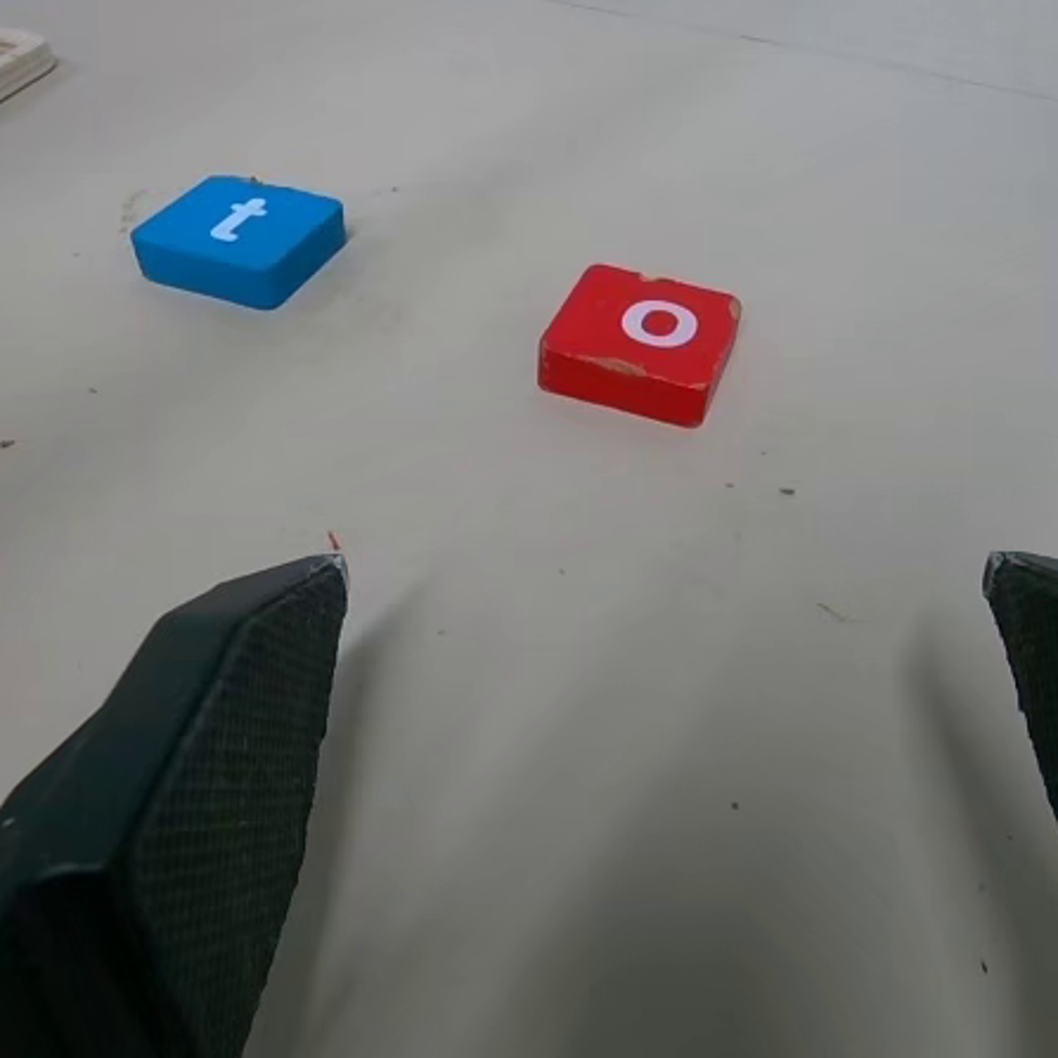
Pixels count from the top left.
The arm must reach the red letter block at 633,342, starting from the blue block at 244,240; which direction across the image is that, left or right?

right

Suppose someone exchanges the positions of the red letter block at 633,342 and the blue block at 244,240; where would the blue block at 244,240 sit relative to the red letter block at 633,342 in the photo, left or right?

right

